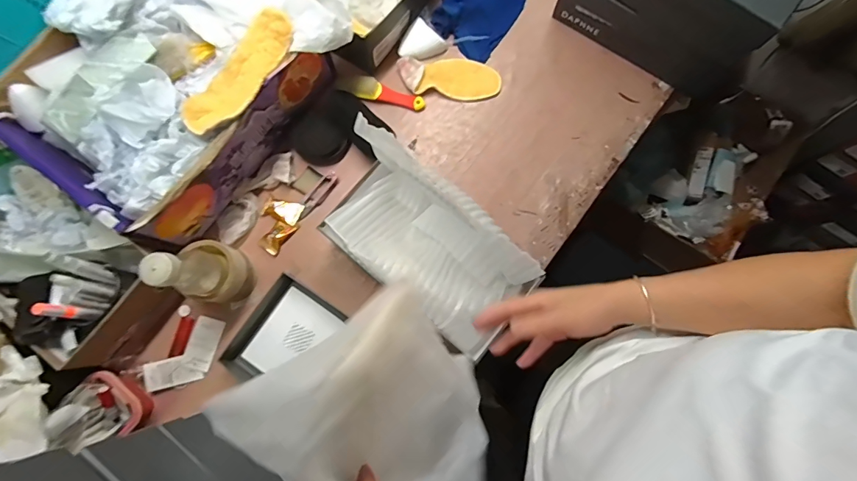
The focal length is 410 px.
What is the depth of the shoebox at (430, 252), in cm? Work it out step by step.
Edge pixels: (353, 128), (537, 285)
Actual size ≈ 36.5 cm
Size in pixels = √((537 - 353)² + (285 - 128)²) = 242 px
Depth = focal length × actual size / size in pixels = 410 × 36.5 / 242 = 61.8 cm
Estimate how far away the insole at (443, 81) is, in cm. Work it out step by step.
Edge pixels: (402, 79), (501, 79)
Actual size ≈ 17.4 cm
Size in pixels = 501 - 402 = 99 px
Depth = focal length × actual size / size in pixels = 410 × 17.4 / 99 = 72.1 cm
